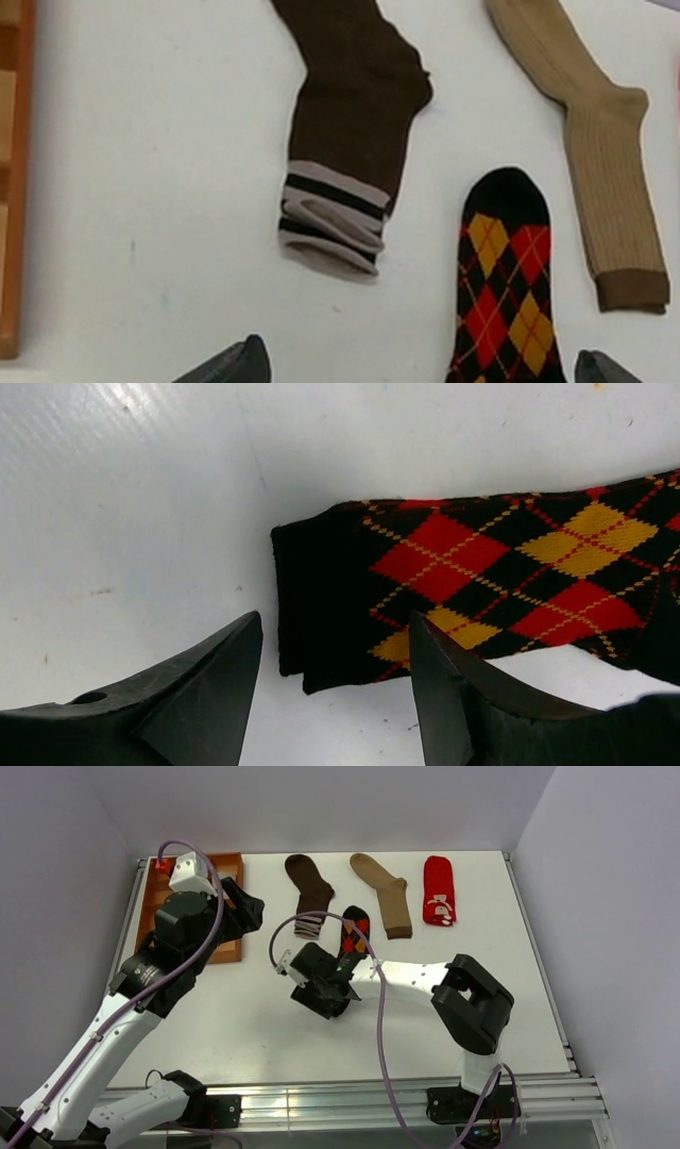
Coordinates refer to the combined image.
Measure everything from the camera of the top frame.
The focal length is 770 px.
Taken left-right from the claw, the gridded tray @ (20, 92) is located 23 centimetres to the left.
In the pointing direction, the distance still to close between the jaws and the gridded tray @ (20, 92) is 25 centimetres.
